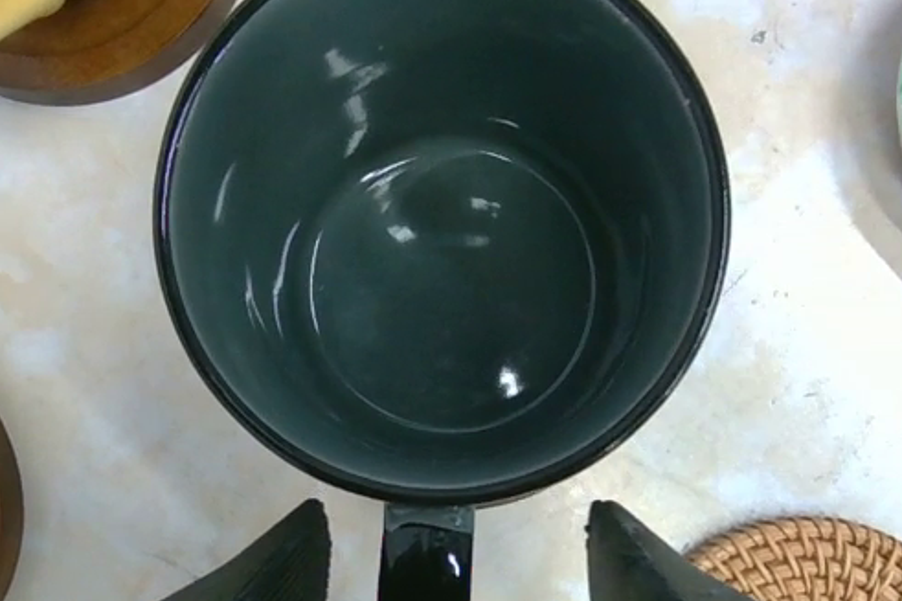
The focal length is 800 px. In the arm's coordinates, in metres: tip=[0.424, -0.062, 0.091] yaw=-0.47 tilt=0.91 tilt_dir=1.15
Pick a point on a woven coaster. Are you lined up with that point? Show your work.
Woven coaster: at (820, 566)
Spot straight below the gripper: (457, 522)
Error right in the picture ≈ 0.093 m
Error up in the picture ≈ -0.018 m
Picture right, in the arm's axes = (cos(yaw), sin(yaw)) = (cos(-0.47), sin(-0.47)) = (0.892, -0.453)
Picture up, in the arm's axes = (-sin(yaw), cos(yaw)) = (0.453, 0.892)
Move = error right × picture right + error up × picture up = 0.093 × (0.892, -0.453) + (-0.018) × (0.453, 0.892) = (0.075, -0.058) m
Goal = tip + move = (0.424, -0.062) + (0.075, -0.058) = (0.499, -0.120) m
Length of the move = √(0.075² + (-0.058)²) = 0.095 m
Lined up (within 0.02 m)? 0.095 ≥ 0.02, so no
